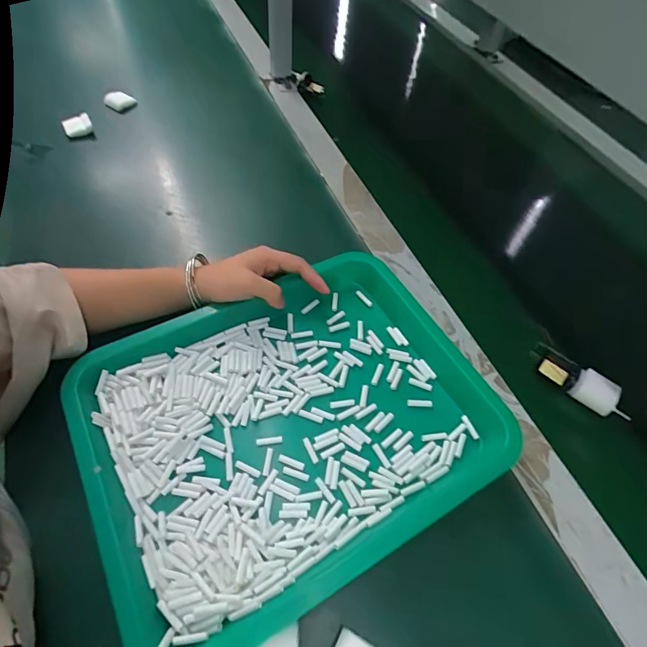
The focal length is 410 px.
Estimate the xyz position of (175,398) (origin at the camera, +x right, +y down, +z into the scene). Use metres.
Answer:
(-0.131, 0.067, 0.359)

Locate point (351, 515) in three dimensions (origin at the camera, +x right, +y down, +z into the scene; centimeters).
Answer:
(2.2, 15.3, 32.3)

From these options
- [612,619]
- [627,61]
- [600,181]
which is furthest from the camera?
[600,181]

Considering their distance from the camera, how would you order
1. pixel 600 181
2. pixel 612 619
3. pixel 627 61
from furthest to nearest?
1. pixel 600 181
2. pixel 627 61
3. pixel 612 619

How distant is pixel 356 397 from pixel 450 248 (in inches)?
54.73

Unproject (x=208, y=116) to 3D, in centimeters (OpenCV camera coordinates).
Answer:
(-25.5, -45.9, 90.1)

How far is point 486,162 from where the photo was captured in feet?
3.712

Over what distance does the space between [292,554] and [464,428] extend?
7.19 inches

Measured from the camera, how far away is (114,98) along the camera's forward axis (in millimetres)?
587

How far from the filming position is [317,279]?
0.403 meters

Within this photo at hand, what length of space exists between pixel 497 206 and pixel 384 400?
1.129 metres

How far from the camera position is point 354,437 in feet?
1.174

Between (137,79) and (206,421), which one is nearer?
(206,421)

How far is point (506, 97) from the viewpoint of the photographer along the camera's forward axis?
2.623 feet

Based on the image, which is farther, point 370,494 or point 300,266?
point 300,266

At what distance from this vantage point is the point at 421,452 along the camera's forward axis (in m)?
0.354

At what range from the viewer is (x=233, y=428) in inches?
14.01

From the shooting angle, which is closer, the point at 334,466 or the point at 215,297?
the point at 334,466

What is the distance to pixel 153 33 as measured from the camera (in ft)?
3.101

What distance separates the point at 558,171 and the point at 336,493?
1039 millimetres

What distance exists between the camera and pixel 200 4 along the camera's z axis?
80.4 cm

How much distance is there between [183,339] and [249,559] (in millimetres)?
198

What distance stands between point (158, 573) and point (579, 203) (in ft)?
4.278
